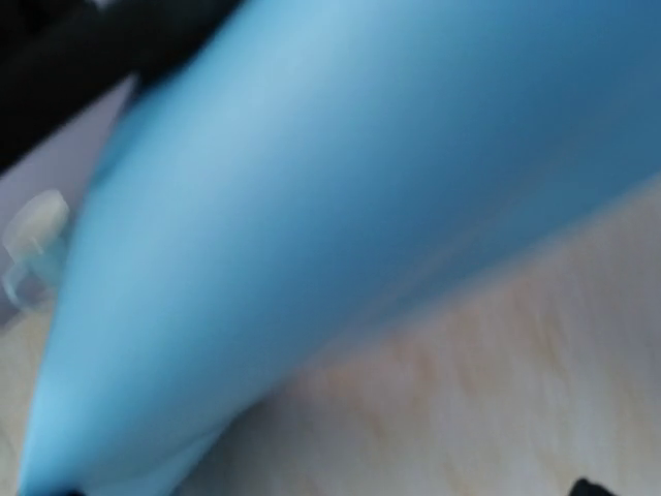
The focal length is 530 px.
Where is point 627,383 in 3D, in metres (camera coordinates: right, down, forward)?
(0.204, 0.092, 0.321)

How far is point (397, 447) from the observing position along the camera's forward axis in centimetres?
35.3

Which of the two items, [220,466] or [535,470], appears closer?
[535,470]

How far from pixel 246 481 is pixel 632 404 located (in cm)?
27.9

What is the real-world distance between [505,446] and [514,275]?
14.2cm

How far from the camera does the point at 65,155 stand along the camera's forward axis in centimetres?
59.1

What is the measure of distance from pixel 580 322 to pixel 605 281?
0.042 meters

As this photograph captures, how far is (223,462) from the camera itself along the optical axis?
39.0 centimetres

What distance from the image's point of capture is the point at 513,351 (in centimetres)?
36.9

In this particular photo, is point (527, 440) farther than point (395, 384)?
No

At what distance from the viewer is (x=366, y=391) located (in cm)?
39.1

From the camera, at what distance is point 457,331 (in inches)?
15.62

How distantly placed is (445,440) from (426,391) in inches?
1.63

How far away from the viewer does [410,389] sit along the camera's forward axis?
379 mm

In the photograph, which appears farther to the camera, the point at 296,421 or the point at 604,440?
the point at 296,421

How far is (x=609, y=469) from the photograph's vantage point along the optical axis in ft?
0.957

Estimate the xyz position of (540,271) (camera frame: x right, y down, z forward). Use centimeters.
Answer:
(17.2, 1.8, 40.4)

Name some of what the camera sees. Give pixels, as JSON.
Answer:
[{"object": "paper", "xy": [310, 206]}]
